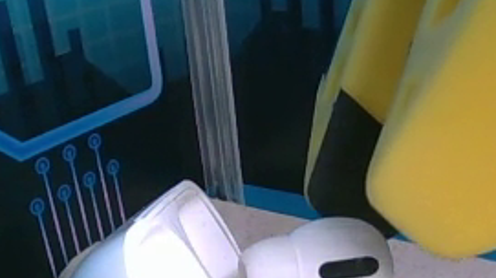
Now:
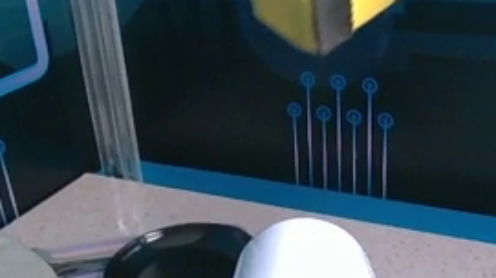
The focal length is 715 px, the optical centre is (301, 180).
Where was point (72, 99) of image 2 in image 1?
[182, 122]
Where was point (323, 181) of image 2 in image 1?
hidden
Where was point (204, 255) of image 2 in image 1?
out of view
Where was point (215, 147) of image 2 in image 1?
hidden
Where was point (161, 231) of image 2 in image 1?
hidden
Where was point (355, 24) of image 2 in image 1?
moved
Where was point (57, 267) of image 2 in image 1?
out of view
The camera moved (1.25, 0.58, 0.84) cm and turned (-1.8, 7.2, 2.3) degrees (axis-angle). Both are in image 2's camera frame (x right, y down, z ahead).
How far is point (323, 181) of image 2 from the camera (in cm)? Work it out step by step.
In image 1: hidden, so can't triangulate
Estimated depth ~ 85.4 cm
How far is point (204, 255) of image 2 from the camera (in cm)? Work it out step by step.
In image 1: out of view, so can't triangulate
Estimated depth ~ 69.3 cm
